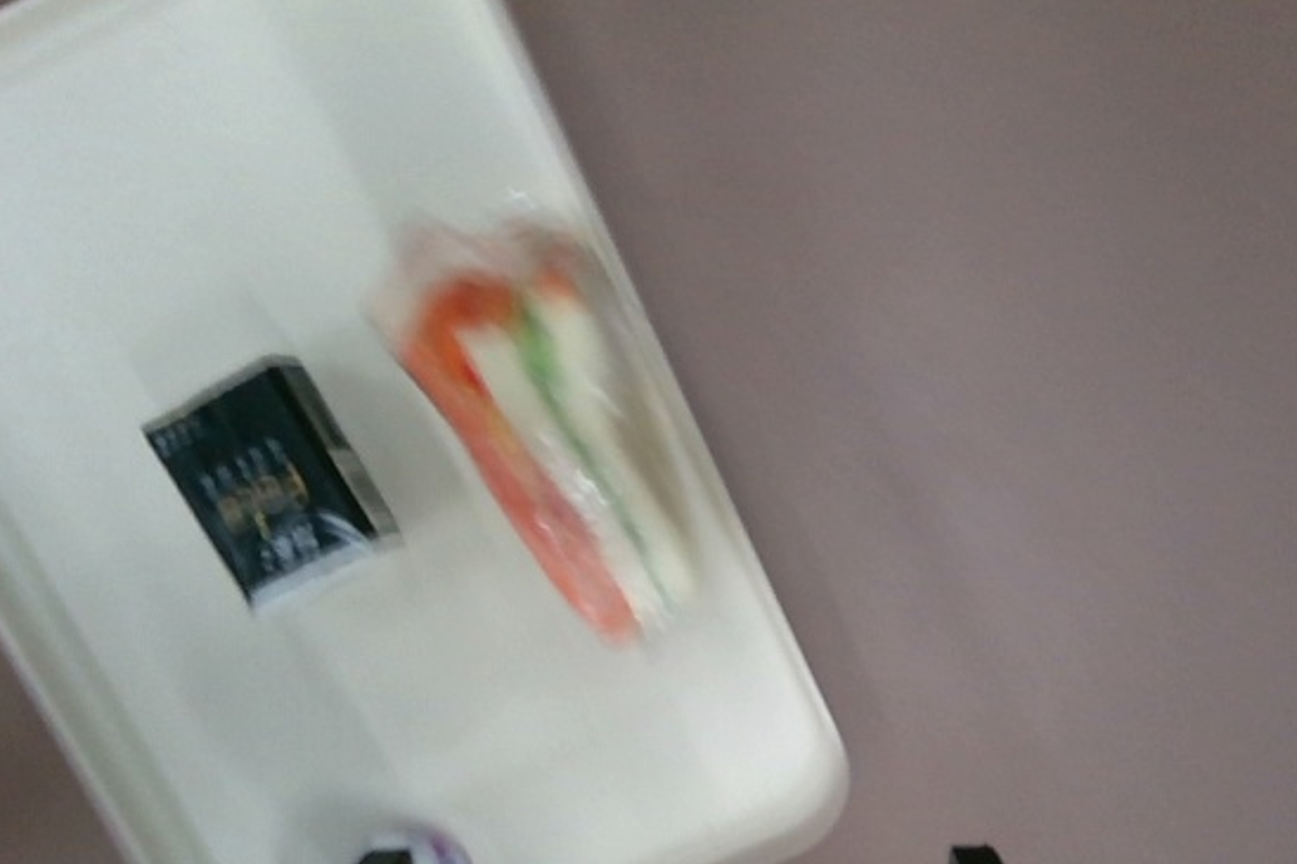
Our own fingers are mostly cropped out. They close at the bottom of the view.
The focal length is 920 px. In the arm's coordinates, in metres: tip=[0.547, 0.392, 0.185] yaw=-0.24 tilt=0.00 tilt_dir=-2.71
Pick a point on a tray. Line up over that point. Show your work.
Tray: at (192, 188)
Going straight down, the gripper lands at: (727, 619)
Offset right in the picture ≈ -0.185 m
Offset up in the picture ≈ 0.160 m
Picture right, in the arm's axes = (cos(yaw), sin(yaw)) = (cos(-0.24), sin(-0.24)) = (0.971, -0.238)
Picture up, in the arm's axes = (-sin(yaw), cos(yaw)) = (0.238, 0.971)
Move = offset right * picture right + offset up * picture up = -0.185 * (0.971, -0.238) + 0.160 * (0.238, 0.971) = (-0.142, 0.199) m
Target = tip + move = (0.547, 0.392) + (-0.142, 0.199) = (0.405, 0.591) m
Distance to move = sqrt((-0.142)^2 + 0.199^2) = 0.244 m
Lined up to begin with (within 0.02 m)? 0.244 >= 0.02, so no
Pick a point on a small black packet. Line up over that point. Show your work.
Small black packet: at (268, 481)
Going straight down, the gripper lands at: (727, 619)
Offset right in the picture ≈ -0.152 m
Offset up in the picture ≈ 0.057 m
Picture right, in the arm's axes = (cos(yaw), sin(yaw)) = (cos(-0.24), sin(-0.24)) = (0.971, -0.238)
Picture up, in the arm's axes = (-sin(yaw), cos(yaw)) = (0.238, 0.971)
Move = offset right * picture right + offset up * picture up = -0.152 * (0.971, -0.238) + 0.057 * (0.238, 0.971) = (-0.134, 0.092) m
Target = tip + move = (0.547, 0.392) + (-0.134, 0.092) = (0.413, 0.484) m
Distance to move = sqrt((-0.134)^2 + 0.092^2) = 0.163 m
Lined up to begin with (within 0.02 m)? 0.163 >= 0.02, so no
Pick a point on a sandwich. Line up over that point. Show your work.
Sandwich: at (550, 446)
Going straight down, the gripper lands at: (727, 619)
Offset right in the picture ≈ -0.048 m
Offset up in the picture ≈ 0.067 m
Picture right, in the arm's axes = (cos(yaw), sin(yaw)) = (cos(-0.24), sin(-0.24)) = (0.971, -0.238)
Picture up, in the arm's axes = (-sin(yaw), cos(yaw)) = (0.238, 0.971)
Move = offset right * picture right + offset up * picture up = -0.048 * (0.971, -0.238) + 0.067 * (0.238, 0.971) = (-0.031, 0.076) m
Target = tip + move = (0.547, 0.392) + (-0.031, 0.076) = (0.516, 0.468) m
Distance to move = sqrt((-0.031)^2 + 0.076^2) = 0.082 m
Lined up to begin with (within 0.02 m)? 0.082 >= 0.02, so no
